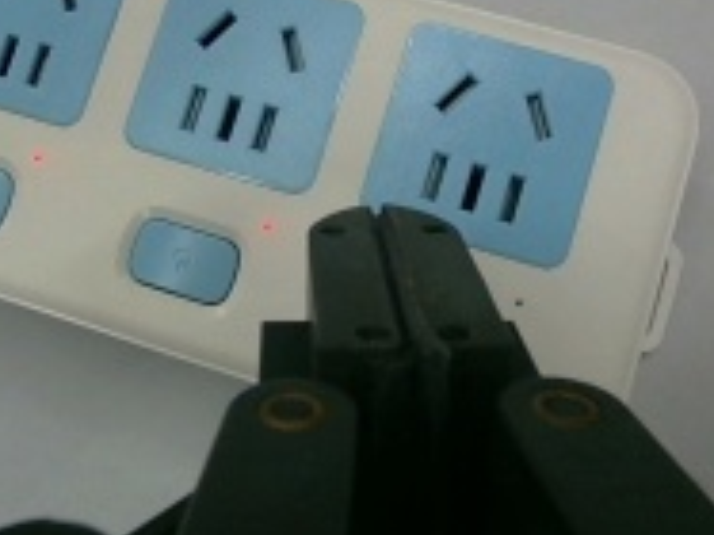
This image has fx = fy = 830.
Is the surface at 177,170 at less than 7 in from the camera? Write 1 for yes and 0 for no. 1
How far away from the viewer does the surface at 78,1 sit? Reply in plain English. Its depth is about 5.6 in.
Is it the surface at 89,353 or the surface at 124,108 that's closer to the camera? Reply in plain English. I'd say the surface at 124,108.
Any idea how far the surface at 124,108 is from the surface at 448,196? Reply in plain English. About 2.3 in, straight-line.
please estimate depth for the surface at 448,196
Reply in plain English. Maybe 5.4 in.
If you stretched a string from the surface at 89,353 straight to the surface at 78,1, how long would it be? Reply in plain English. 2.8 in or so.
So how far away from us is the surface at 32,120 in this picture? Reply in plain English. Maybe 5.5 in.
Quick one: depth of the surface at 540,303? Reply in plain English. About 5.3 in from the camera.
